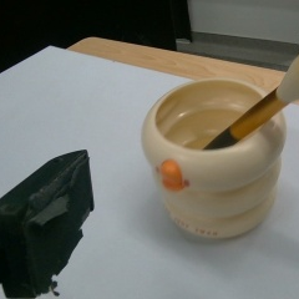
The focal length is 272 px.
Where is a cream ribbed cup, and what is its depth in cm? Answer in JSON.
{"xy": [213, 178], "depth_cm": 16.2}
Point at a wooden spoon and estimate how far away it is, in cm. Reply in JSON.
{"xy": [278, 96], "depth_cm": 14.0}
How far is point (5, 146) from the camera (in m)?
0.35
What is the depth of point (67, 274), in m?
0.22
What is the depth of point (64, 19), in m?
1.17
